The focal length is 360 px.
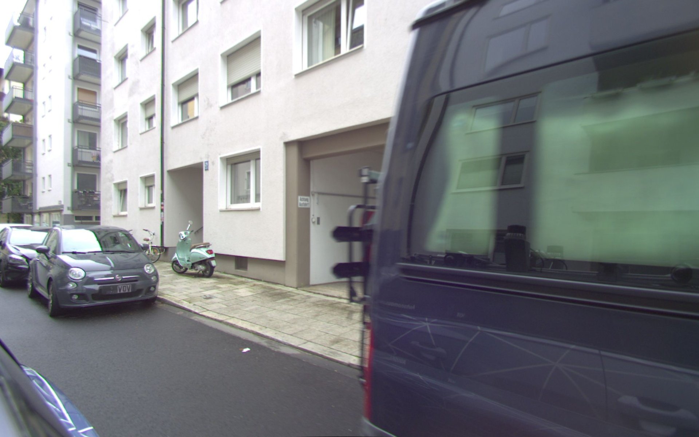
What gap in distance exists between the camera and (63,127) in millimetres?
23460

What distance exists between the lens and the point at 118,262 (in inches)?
249

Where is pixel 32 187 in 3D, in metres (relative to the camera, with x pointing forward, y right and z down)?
(30.30, -25.95, -2.39)

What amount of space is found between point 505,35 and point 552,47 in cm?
17

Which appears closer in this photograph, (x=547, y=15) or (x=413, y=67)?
(x=547, y=15)

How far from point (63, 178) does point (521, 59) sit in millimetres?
28963

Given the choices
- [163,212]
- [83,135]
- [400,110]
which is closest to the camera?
[400,110]

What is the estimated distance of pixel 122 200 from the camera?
16.7 meters

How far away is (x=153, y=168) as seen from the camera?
13356 mm

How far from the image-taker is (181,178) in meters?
12.9

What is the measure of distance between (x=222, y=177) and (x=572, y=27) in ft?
32.6

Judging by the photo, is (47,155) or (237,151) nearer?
(237,151)

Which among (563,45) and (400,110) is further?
(400,110)

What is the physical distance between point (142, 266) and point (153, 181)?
8410mm

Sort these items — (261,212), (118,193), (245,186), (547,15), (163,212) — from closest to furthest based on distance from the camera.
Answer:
1. (547,15)
2. (261,212)
3. (245,186)
4. (163,212)
5. (118,193)

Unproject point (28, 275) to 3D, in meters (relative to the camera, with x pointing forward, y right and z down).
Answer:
(7.50, -6.51, 1.16)

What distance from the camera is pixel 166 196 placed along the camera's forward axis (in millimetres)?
12500

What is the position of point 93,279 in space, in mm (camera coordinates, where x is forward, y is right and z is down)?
(5885, -4057, 985)

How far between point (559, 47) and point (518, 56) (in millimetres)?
270

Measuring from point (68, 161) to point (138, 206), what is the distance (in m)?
13.6

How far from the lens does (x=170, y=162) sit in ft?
40.3

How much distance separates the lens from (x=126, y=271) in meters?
6.24

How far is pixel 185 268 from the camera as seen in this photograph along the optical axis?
962cm
